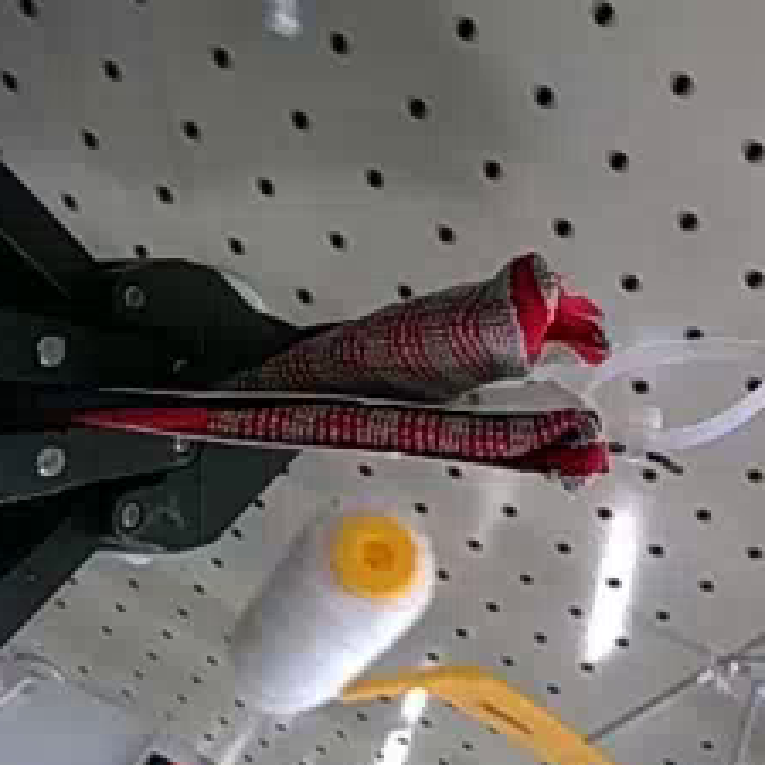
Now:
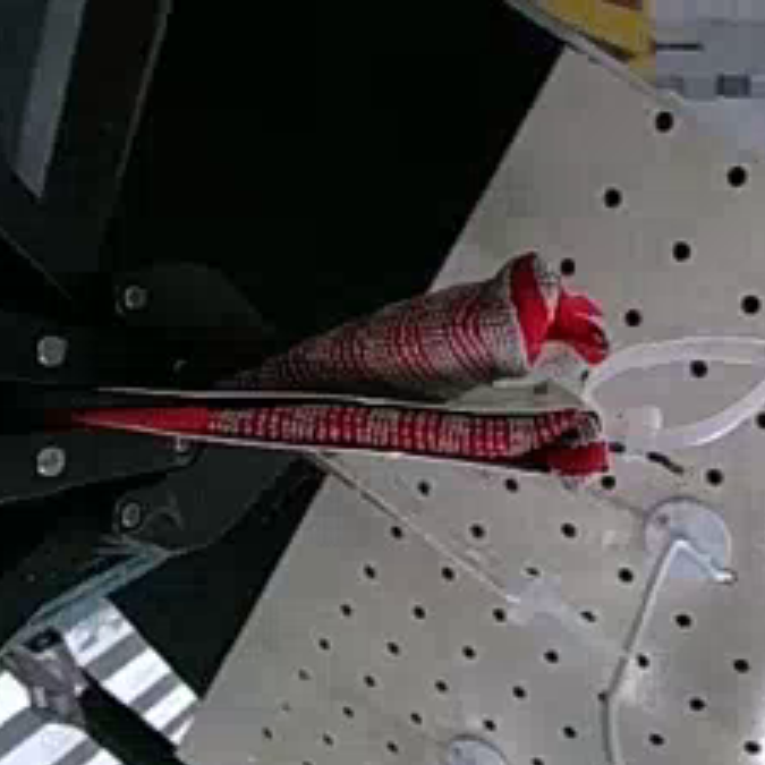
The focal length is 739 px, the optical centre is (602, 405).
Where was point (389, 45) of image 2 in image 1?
out of view
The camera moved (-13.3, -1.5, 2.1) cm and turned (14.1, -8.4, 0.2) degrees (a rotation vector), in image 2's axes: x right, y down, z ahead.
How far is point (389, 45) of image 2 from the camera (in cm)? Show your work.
Match in image 1: out of view, so can't triangulate
Depth by eye ≈ 26.9 cm
